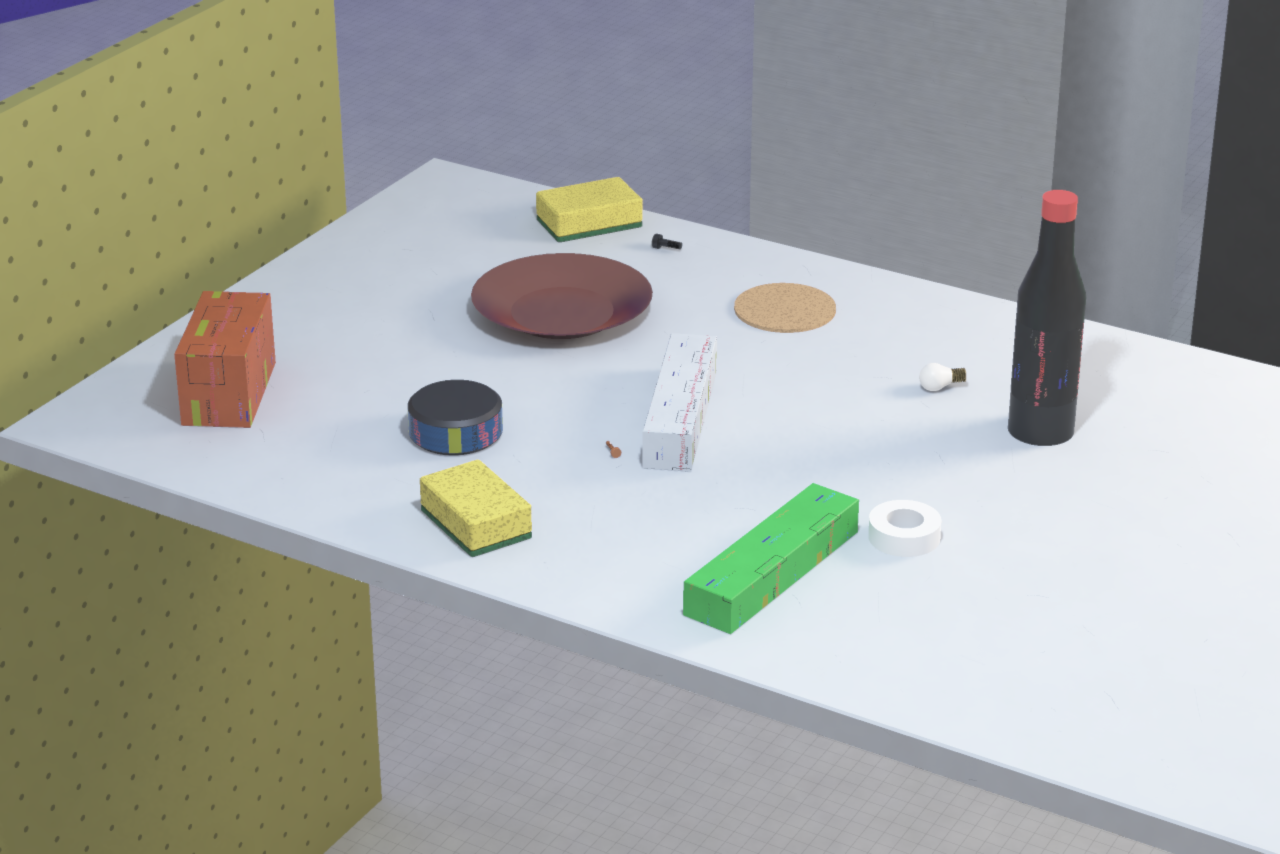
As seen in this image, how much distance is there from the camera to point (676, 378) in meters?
2.463

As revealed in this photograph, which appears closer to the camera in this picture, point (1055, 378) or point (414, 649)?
point (1055, 378)

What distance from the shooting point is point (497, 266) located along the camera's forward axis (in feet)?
8.850

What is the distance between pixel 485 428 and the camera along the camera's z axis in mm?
2415

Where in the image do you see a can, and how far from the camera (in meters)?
[455,417], 2.409 meters

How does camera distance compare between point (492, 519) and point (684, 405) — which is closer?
point (492, 519)

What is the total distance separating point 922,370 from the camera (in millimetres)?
2514

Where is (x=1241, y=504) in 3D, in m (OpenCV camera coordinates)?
(0.519, 0.067, 2.346)

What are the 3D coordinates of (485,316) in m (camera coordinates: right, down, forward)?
(-0.148, -0.106, 2.604)

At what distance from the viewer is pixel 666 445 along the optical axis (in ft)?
7.825

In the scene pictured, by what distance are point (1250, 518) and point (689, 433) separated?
48.7 centimetres

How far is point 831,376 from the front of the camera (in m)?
2.547

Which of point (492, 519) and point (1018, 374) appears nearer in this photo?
point (492, 519)

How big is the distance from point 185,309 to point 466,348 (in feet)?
1.398

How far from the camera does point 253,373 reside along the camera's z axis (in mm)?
2467

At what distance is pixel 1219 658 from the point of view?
2.144 metres

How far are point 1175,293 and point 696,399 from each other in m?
2.506

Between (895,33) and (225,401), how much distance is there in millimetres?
1722
